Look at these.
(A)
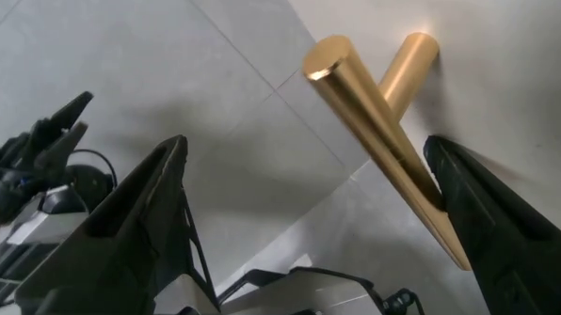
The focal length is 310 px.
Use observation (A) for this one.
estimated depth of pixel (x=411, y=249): 729 mm.
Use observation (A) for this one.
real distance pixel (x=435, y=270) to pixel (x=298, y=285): 309 mm.
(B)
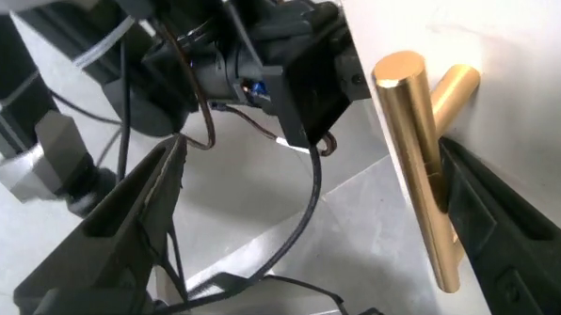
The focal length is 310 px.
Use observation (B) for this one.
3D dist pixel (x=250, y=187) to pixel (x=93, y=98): 396 mm.
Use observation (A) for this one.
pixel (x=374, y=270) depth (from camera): 773 mm.
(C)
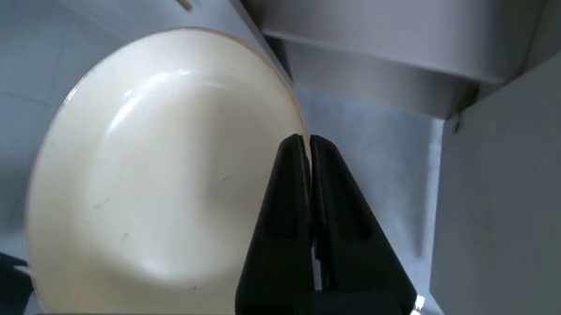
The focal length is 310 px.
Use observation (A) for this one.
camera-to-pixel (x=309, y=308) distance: 688 mm.
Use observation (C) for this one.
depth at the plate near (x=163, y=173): 184 mm.
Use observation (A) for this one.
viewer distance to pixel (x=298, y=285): 731 mm.
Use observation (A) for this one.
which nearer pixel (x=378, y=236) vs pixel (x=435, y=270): Pixel (x=435, y=270).
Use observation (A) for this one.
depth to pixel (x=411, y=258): 720 mm.
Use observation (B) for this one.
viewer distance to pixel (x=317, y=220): 913 mm.
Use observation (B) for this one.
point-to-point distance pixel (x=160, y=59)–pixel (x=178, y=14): 46 mm.
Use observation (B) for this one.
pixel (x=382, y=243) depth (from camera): 771 mm.
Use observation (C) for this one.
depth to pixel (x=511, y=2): 429 mm.
